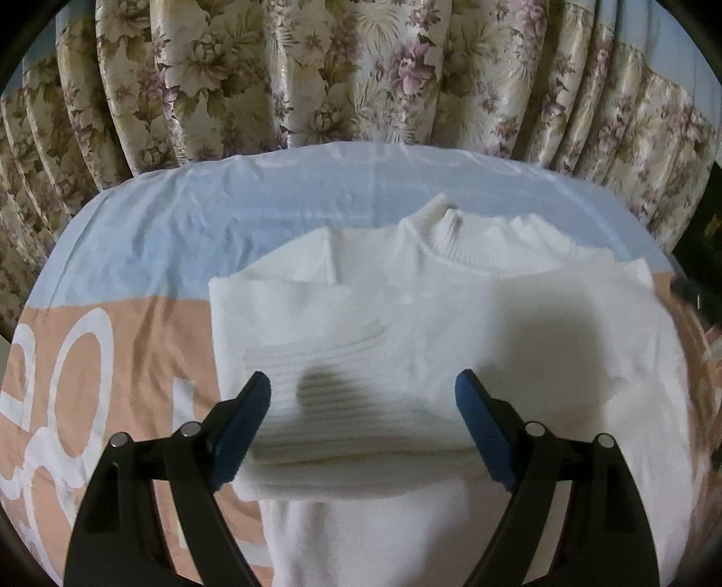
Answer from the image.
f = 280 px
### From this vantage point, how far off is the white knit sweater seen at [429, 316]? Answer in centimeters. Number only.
17.7

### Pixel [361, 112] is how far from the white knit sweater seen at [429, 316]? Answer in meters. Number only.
0.522

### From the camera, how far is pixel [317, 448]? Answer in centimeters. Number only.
11.5

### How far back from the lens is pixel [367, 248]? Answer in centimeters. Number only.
20.6

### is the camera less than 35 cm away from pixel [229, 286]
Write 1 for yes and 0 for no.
1

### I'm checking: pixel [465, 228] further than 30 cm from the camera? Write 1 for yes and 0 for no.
0

